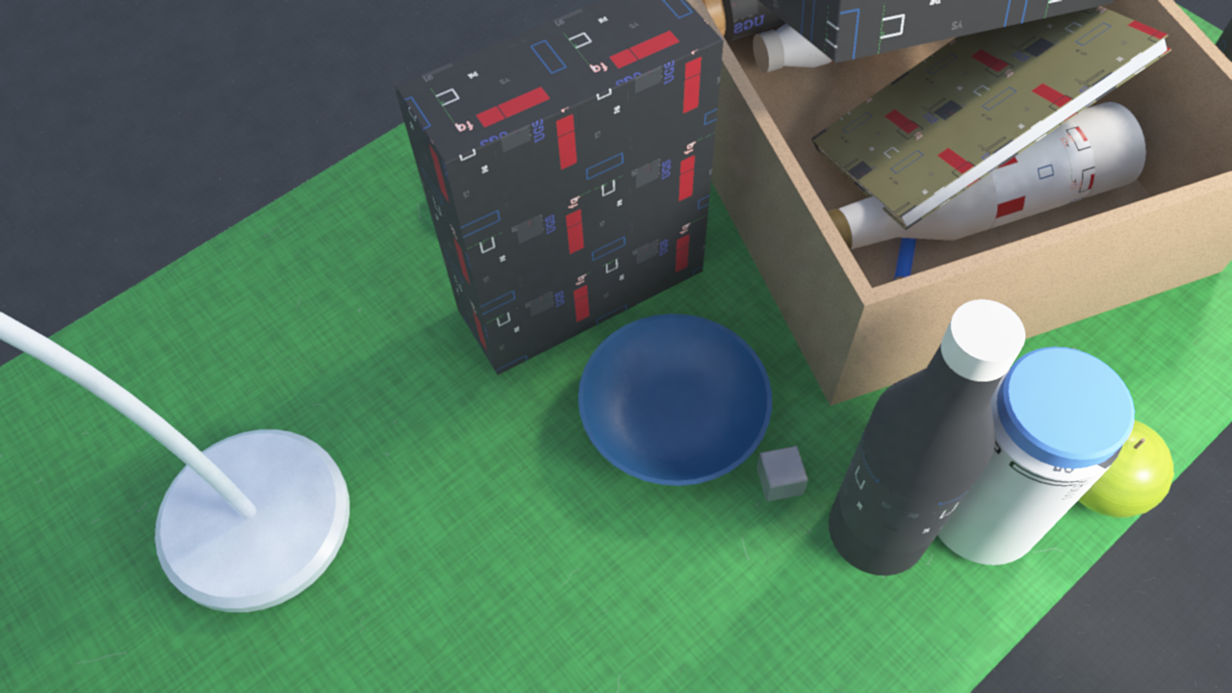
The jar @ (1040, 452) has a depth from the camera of 49.0 cm.
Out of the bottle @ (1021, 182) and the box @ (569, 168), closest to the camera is the box.
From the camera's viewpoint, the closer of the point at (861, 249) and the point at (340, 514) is the point at (340, 514).
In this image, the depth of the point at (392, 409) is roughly 67.5 cm.
